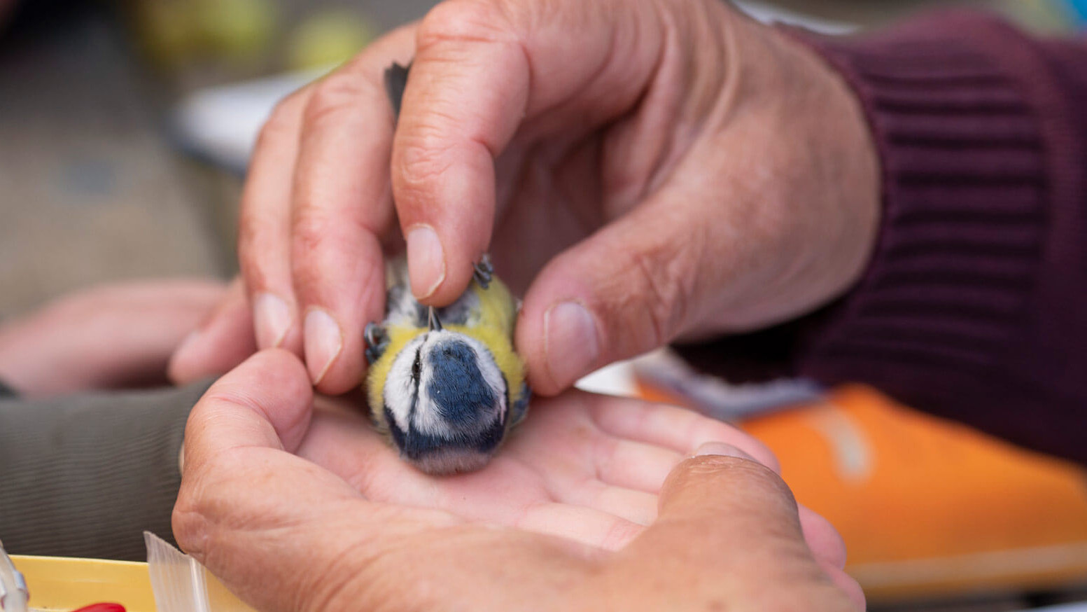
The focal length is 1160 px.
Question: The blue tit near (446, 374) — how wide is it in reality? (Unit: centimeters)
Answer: 3.6

